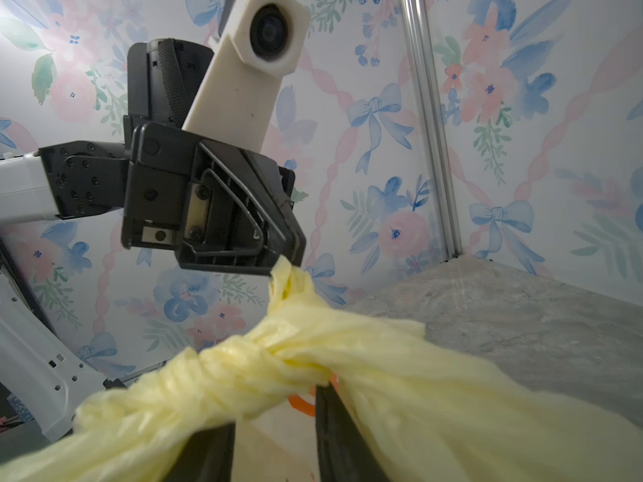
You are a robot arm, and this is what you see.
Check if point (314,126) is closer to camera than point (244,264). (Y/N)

N.

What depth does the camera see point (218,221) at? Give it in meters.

0.131

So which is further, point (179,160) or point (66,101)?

point (66,101)

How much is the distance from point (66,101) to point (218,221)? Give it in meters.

0.598

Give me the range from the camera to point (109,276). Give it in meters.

0.540

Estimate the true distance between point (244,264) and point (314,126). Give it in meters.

0.566

